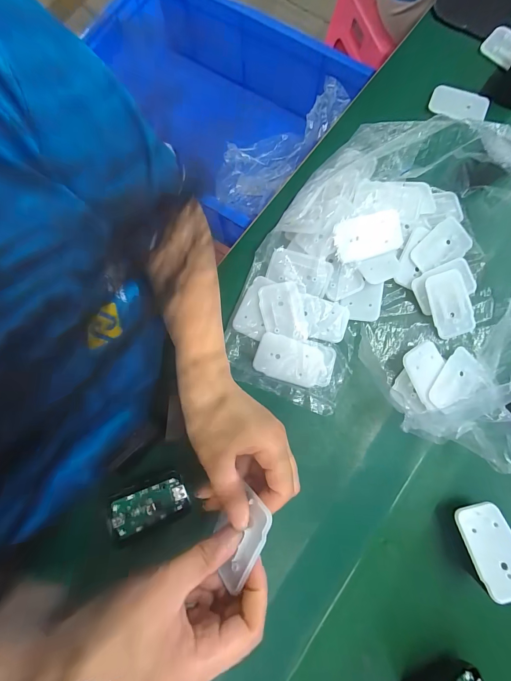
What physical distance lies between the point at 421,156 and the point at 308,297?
18.6cm

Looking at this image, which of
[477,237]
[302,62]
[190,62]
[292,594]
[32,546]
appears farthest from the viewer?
[190,62]

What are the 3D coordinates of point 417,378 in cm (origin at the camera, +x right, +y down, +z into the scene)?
(16.4, 3.9, 29.6)

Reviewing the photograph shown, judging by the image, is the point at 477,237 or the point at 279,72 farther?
the point at 279,72

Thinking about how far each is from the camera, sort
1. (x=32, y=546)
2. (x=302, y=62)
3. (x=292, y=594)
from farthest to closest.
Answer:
(x=302, y=62)
(x=292, y=594)
(x=32, y=546)

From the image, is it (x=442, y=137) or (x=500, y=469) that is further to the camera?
(x=442, y=137)

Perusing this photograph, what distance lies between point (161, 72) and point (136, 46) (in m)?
0.07

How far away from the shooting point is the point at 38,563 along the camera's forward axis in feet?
0.77

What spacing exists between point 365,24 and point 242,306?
83.2 centimetres

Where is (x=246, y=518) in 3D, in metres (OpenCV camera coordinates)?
(-0.007, 0.125, 0.205)

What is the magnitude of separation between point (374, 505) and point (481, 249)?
0.31 meters

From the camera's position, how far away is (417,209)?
1.046ft

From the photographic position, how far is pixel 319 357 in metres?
0.31

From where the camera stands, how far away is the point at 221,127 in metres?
0.82

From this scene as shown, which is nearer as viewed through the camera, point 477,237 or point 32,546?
point 32,546

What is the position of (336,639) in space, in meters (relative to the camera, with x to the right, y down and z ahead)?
(0.077, 0.285, 0.278)

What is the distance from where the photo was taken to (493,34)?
0.39 m

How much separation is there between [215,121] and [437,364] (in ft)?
2.87

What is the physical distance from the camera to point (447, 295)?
31.2cm

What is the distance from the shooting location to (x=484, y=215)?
32.9cm

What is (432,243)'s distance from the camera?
322 millimetres

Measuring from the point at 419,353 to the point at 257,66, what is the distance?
0.72 meters

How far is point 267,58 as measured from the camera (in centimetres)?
61.8
